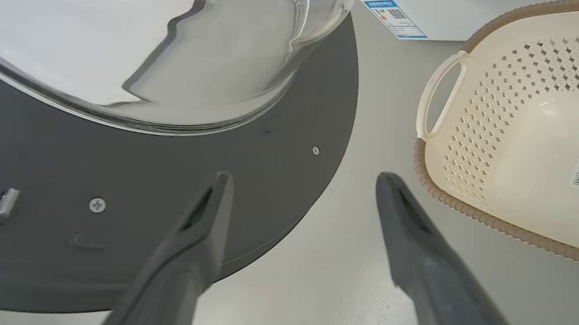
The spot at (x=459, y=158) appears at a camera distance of 0.440m.
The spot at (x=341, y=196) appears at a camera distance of 0.650m.
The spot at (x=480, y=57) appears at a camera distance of 0.405m.
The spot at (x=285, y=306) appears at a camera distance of 0.630m.
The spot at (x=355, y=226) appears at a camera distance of 0.605m.
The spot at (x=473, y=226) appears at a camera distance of 0.478m.
